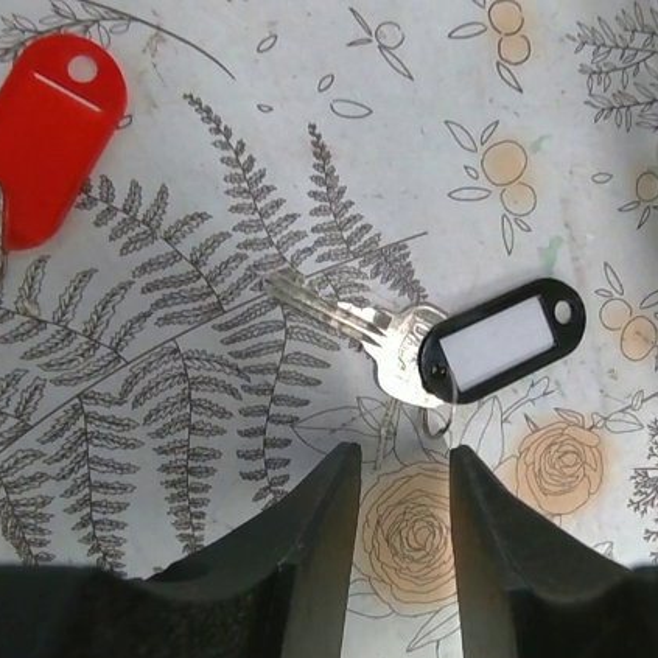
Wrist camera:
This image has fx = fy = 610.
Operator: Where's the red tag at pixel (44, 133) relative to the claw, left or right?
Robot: left
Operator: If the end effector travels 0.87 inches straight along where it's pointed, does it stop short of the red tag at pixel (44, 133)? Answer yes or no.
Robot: yes
